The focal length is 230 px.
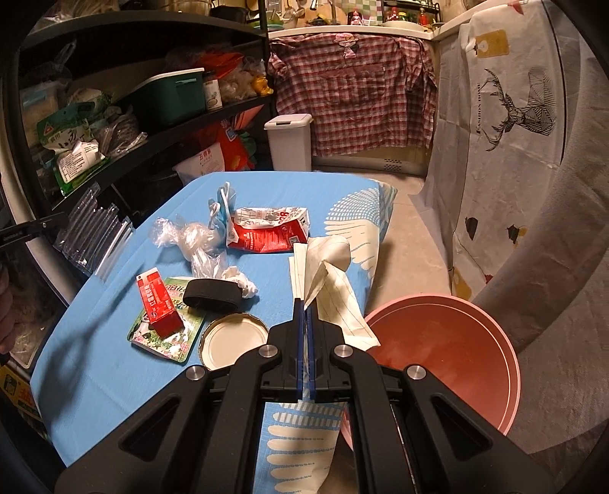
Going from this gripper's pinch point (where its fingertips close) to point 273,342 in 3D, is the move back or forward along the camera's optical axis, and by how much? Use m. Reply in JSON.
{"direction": "back", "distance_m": 0.042}

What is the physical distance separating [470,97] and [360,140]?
738 mm

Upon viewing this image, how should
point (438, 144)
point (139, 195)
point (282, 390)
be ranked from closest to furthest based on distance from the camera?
point (282, 390)
point (139, 195)
point (438, 144)

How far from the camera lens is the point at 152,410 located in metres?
0.044

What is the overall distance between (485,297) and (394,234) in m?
0.542

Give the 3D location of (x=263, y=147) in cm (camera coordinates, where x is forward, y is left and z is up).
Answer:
(121.9, 23.0, 57.6)

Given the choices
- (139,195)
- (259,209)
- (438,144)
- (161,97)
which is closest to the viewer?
(259,209)

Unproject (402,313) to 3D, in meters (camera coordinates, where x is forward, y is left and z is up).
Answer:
(0.296, -0.137, -0.090)

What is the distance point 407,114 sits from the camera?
921 millimetres

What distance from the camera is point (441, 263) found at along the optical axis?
703 mm

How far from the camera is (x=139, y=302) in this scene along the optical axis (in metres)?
0.268

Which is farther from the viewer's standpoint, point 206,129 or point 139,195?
point 206,129

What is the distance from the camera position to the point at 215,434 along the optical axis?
41 mm

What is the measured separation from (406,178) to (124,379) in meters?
1.385

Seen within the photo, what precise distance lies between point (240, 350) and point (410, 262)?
0.657 metres

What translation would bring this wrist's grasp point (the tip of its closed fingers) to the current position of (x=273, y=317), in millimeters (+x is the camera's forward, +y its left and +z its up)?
(118, 35, -38)

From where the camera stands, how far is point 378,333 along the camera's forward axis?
0.296 metres

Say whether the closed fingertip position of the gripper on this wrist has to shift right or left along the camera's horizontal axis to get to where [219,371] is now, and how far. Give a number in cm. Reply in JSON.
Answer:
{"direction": "left", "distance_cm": 3.1}

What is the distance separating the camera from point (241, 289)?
0.809 ft

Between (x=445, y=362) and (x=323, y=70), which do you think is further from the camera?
(x=323, y=70)

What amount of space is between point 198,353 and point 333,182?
16.15 inches

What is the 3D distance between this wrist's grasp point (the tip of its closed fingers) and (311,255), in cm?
3.4

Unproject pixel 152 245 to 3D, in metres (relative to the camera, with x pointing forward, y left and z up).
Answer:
(0.365, 0.279, 0.007)

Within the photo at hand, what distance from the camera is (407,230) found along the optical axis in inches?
33.20

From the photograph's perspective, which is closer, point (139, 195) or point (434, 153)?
point (139, 195)

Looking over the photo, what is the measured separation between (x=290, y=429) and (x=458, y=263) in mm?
608

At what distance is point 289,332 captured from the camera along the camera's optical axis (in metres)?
0.092
